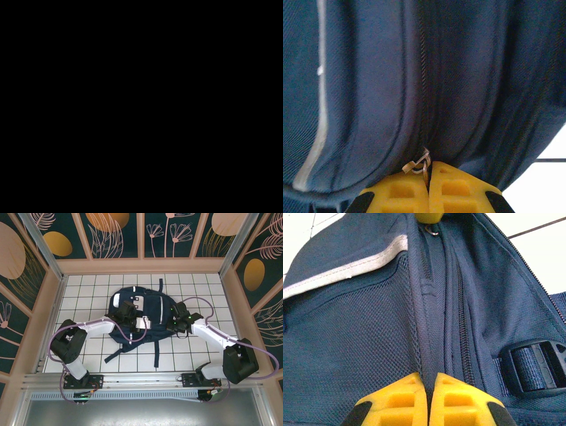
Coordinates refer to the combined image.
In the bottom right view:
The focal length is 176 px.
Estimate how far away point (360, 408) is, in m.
0.06
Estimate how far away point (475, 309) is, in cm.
14.8
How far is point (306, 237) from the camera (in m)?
0.37
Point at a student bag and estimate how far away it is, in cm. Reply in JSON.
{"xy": [362, 346], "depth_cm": 12.0}
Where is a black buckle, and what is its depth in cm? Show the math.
Location: (549, 366)
Opposite edges: (533, 339), (533, 397)
Apparent size = 397 - 339 = 58 px
Real size ~ 3.9 cm
Depth = focal length * real size / apparent size = 176 * 3.9 / 58 = 11.8 cm
